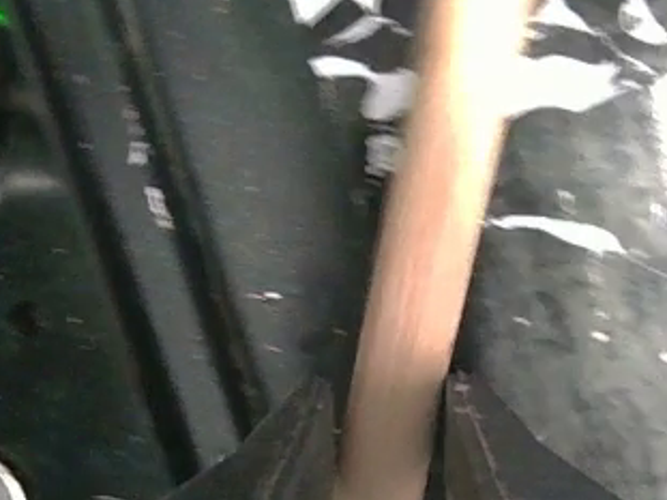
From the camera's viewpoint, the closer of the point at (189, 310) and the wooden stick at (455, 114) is the wooden stick at (455, 114).
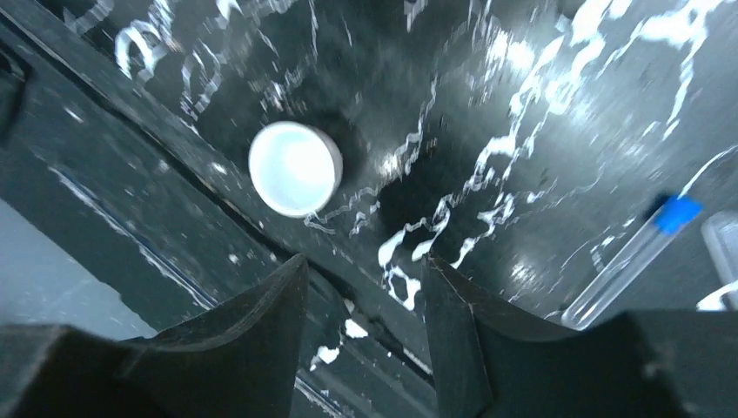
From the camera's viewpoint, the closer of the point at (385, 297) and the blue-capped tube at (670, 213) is the blue-capped tube at (670, 213).
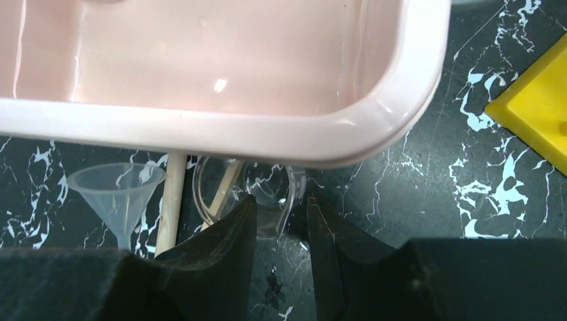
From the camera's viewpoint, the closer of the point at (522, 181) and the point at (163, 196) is the point at (522, 181).
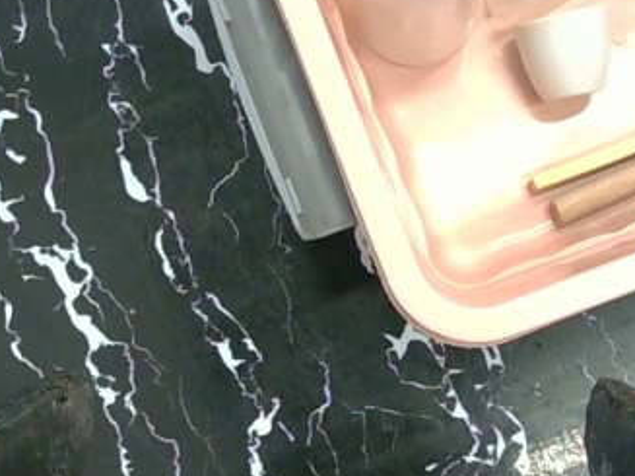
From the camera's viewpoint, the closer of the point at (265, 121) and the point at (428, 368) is the point at (265, 121).
